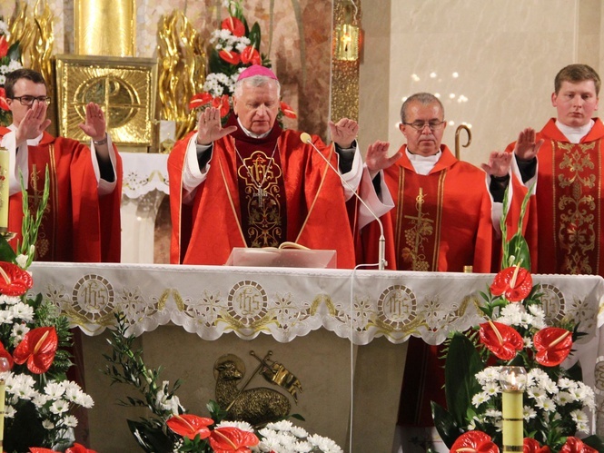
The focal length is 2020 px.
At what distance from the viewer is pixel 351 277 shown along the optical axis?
24.1ft

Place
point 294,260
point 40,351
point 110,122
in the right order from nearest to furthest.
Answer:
1. point 40,351
2. point 294,260
3. point 110,122

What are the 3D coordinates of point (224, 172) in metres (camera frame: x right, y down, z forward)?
(-0.40, -0.28, 10.42)

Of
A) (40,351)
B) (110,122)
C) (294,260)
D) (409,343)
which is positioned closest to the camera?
(40,351)

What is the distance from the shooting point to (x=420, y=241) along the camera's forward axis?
10.9 meters

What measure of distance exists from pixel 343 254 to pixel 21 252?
3.24m

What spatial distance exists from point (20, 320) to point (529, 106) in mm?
8944

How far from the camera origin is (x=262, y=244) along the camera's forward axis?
10.4 meters

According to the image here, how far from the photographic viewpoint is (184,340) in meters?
7.52

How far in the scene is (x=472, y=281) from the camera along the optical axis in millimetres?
7497

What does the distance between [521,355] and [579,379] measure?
0.45 metres

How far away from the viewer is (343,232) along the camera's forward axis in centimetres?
995

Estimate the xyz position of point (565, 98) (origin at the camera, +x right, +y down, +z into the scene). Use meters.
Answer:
(1.40, -0.68, 10.71)

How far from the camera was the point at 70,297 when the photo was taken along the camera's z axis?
725cm

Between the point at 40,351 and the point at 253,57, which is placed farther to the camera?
the point at 253,57

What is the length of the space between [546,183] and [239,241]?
71.6 inches

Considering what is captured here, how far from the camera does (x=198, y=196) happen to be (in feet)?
33.5

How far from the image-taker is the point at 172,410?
6.99m

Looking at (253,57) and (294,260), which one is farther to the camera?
(253,57)

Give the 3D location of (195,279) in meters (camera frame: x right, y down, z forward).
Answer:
(-0.39, 0.19, 7.31)

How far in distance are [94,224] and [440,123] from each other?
78.7 inches

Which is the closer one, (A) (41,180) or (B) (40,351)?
(B) (40,351)

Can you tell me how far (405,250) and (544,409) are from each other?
12.7 feet
